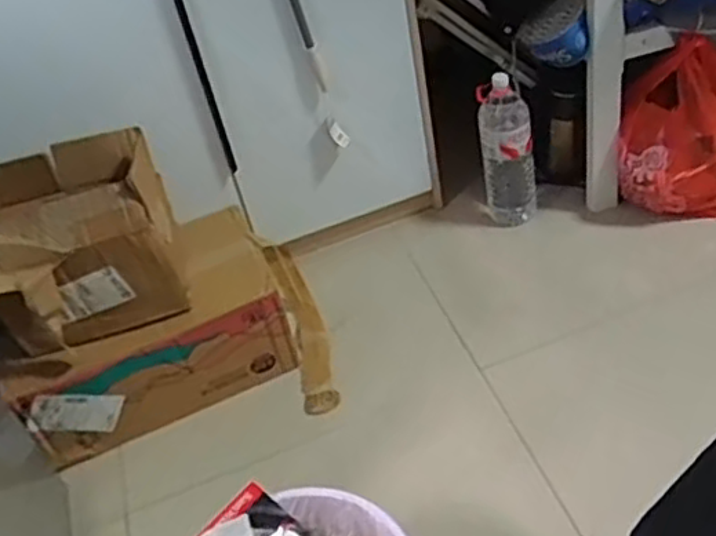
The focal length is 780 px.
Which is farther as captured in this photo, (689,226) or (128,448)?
(689,226)

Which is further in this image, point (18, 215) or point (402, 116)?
point (402, 116)

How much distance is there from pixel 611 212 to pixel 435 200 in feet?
1.27

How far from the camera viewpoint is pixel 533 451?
123.0 centimetres

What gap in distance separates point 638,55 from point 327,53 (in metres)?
0.59

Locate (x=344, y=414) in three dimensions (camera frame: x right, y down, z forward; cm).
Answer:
(-1.9, 24.5, 135.0)

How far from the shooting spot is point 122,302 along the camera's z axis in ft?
4.17

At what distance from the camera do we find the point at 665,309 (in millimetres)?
1484

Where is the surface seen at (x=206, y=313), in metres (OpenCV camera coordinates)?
(-0.243, 0.073, 1.333)

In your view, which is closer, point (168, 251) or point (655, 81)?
point (168, 251)

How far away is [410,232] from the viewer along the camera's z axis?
1.65 m

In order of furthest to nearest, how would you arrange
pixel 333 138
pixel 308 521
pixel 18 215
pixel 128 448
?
pixel 333 138
pixel 128 448
pixel 18 215
pixel 308 521

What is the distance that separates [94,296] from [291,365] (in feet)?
1.17

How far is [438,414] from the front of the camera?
1326mm

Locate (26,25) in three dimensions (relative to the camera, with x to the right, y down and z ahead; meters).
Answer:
(-0.496, -0.370, 1.242)

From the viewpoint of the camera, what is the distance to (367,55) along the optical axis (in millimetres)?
1457

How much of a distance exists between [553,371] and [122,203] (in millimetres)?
768

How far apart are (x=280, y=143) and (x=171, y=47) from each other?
269mm

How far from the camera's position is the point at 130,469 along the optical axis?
1343 millimetres

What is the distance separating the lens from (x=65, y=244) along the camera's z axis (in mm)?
1190

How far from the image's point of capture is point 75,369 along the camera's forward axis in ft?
4.21

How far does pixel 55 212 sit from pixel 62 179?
0.13m

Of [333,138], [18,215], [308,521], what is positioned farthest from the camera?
[333,138]
